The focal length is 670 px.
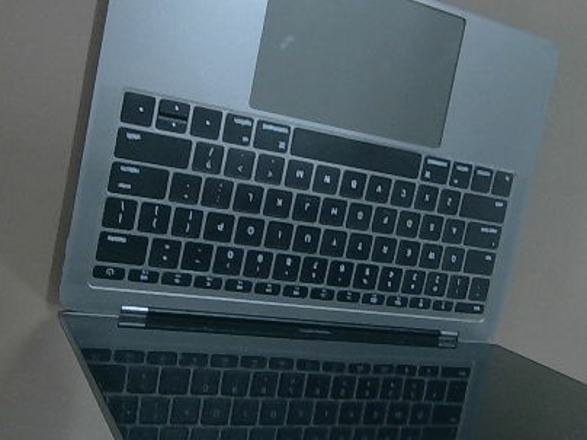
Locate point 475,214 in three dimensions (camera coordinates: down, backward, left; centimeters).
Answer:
(-0.4, -46.3, -12.2)

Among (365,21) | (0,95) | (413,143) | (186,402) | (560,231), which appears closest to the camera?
(186,402)

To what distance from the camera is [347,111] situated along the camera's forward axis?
0.404 metres

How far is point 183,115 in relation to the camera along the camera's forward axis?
1.173 feet

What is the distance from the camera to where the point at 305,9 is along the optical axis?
38.2 centimetres

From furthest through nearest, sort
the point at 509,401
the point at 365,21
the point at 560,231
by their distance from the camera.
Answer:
the point at 560,231
the point at 365,21
the point at 509,401

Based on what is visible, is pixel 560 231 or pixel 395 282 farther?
pixel 560 231

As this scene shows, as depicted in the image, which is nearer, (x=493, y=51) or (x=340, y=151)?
(x=340, y=151)

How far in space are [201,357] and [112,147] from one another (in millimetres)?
117

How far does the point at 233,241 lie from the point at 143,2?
0.454 feet

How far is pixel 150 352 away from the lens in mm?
317

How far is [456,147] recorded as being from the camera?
1.465 ft

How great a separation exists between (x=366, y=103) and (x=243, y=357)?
0.561 feet

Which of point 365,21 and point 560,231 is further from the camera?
point 560,231

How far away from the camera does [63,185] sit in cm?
34.3

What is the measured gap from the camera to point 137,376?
0.926 feet

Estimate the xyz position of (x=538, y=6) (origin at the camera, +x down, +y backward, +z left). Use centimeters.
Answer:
(-14.5, -46.9, -16.6)

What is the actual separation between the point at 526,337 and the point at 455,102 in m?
0.194

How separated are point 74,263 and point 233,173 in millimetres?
99

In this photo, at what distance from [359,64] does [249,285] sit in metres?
0.146

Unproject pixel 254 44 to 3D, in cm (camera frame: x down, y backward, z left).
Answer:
(-9.7, -37.1, 2.1)

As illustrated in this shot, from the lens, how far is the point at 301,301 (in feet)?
1.352

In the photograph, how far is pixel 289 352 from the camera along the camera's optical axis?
364 millimetres
